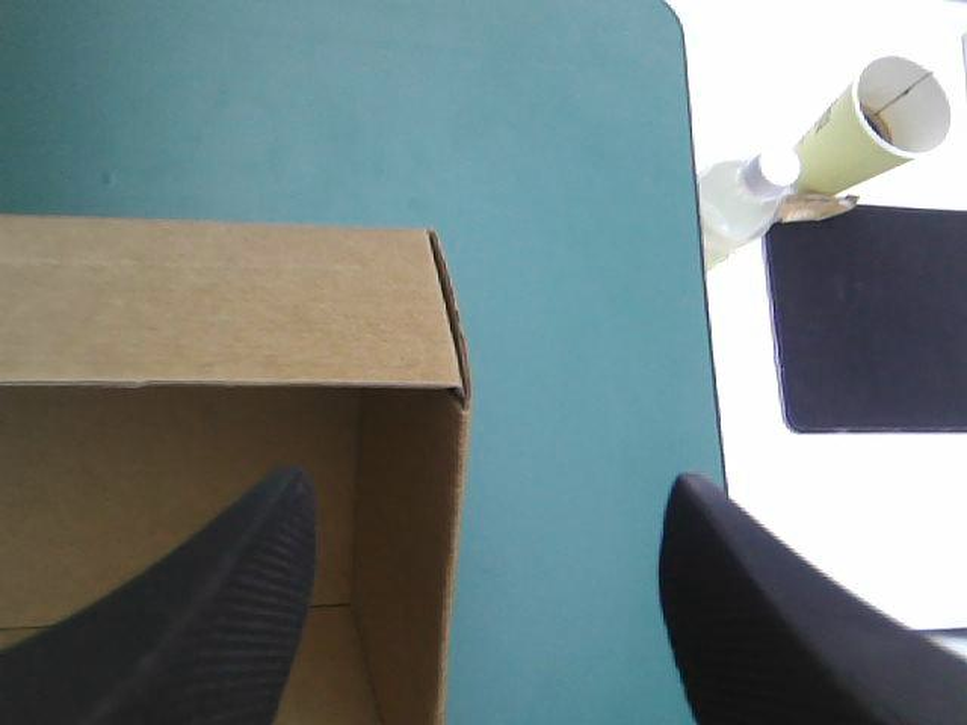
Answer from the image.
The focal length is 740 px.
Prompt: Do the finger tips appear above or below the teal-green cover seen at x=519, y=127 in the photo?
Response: Below

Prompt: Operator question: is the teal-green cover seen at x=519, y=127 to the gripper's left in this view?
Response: No

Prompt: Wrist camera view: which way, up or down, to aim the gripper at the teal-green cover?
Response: Up

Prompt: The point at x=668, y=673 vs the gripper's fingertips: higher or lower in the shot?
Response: Lower

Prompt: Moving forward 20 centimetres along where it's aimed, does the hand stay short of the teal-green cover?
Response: Yes

